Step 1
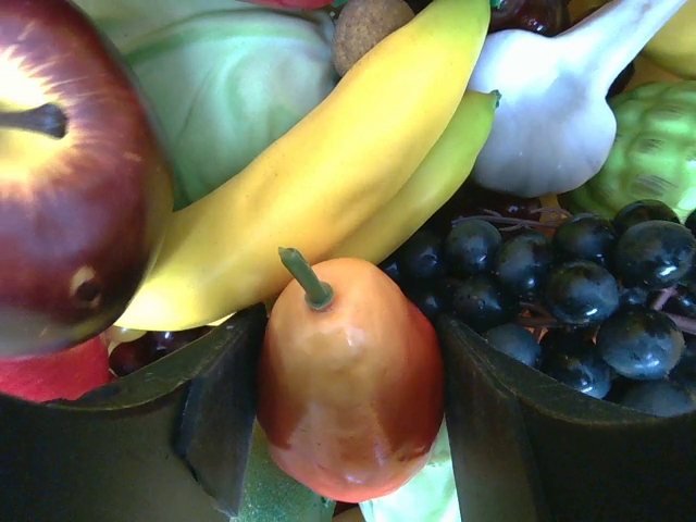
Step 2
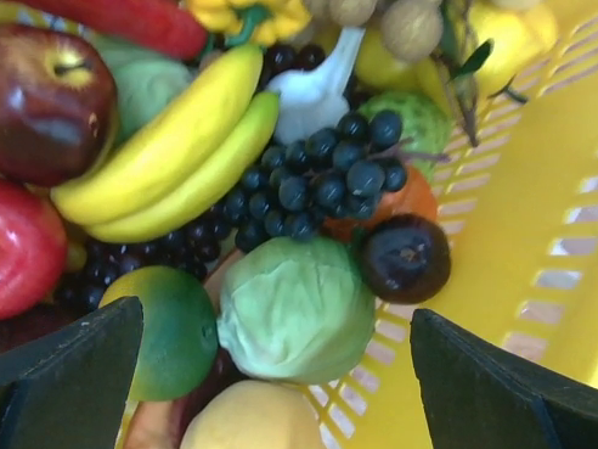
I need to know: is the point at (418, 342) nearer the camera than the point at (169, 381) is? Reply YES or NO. YES
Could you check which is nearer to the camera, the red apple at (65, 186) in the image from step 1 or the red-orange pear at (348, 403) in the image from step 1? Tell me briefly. Pretty sure it's the red apple.
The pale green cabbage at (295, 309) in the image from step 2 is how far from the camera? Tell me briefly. Estimated at 24.9 cm.
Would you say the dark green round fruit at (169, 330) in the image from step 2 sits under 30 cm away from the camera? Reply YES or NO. YES
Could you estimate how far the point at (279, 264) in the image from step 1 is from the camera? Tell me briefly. The camera is 10.9 cm from the point at (279, 264) in the image from step 1.
